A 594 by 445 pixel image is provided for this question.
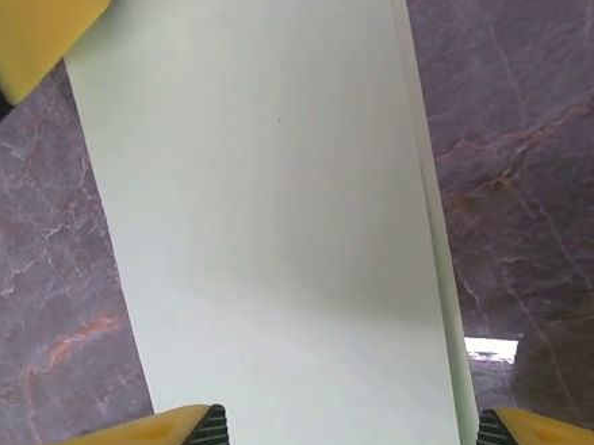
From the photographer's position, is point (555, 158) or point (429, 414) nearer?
point (555, 158)

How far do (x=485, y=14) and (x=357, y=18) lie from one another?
2.3cm

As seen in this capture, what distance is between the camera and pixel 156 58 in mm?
125

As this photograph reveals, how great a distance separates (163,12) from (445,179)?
0.07 metres

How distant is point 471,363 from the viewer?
99mm

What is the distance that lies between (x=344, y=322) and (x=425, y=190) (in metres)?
0.04

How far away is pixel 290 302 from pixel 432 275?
0.04 m

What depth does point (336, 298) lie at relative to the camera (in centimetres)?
11.4

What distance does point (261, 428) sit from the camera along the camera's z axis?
142 mm

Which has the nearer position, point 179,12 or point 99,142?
point 179,12

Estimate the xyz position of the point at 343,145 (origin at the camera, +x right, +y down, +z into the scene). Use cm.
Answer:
(0.9, -1.5, 10.2)

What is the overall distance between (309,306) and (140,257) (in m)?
0.06

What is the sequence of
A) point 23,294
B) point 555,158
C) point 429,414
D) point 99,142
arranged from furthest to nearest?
1. point 23,294
2. point 99,142
3. point 429,414
4. point 555,158

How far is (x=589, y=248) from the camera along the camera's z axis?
81 mm

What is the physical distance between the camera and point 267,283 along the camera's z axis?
0.410 ft

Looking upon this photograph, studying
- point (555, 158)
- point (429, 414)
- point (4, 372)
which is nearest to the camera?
point (555, 158)

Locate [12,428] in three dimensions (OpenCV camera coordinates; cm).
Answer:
(-12.2, 8.9, 23.9)

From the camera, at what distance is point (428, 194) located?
95 mm

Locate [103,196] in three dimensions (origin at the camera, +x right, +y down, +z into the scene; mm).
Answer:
(-53, -7, 153)

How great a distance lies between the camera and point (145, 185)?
0.462 feet

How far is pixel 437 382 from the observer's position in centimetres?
10.5

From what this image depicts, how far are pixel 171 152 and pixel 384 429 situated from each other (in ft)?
0.27
